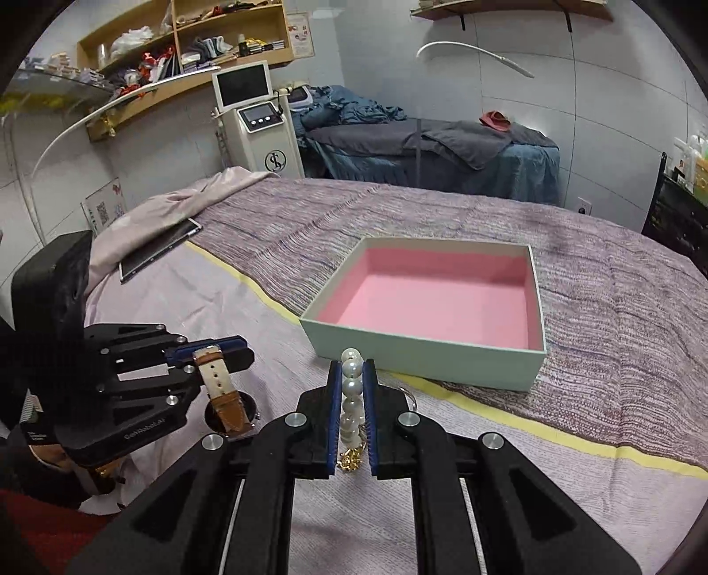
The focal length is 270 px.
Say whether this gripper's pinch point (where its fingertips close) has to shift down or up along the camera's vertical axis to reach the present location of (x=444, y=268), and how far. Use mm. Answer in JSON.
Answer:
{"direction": "up", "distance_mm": 72}

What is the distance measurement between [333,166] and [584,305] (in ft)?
5.253

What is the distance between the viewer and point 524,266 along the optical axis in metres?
0.253

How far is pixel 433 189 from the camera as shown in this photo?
90.1 centimetres

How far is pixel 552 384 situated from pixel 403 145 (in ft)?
3.372

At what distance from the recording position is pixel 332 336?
0.226 meters

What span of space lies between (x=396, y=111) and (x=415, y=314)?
5.990 feet

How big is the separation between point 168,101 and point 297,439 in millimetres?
2103

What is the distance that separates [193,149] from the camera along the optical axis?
1.431 metres

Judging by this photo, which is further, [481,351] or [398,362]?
[398,362]

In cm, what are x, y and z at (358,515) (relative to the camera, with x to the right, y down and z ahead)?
(0.3, 14.0, 13.3)

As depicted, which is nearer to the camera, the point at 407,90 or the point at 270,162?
the point at 270,162

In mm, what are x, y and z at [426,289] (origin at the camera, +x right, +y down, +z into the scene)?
(82, -10, 300)

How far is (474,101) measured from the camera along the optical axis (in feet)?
3.860

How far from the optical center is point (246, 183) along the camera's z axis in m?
0.739

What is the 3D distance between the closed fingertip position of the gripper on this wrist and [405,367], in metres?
0.095

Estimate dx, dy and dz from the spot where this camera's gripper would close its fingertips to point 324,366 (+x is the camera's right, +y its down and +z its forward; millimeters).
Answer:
(-29, 28, 119)

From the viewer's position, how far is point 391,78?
5.321 feet

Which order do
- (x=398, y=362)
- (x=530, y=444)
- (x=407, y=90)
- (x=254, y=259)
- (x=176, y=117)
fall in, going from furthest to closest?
(x=407, y=90), (x=176, y=117), (x=254, y=259), (x=398, y=362), (x=530, y=444)

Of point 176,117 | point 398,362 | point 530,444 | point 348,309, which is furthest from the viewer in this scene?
point 176,117

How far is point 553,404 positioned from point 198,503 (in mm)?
228

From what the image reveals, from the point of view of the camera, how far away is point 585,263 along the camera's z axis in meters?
0.254

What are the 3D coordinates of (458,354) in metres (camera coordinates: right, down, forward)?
(0.073, 0.039, 0.178)

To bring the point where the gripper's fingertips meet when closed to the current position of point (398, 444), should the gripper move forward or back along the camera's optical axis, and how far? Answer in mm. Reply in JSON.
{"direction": "back", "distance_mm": 61}

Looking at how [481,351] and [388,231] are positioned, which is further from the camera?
[388,231]

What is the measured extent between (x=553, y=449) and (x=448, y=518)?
0.167 meters

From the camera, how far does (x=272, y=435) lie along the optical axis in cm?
6.7
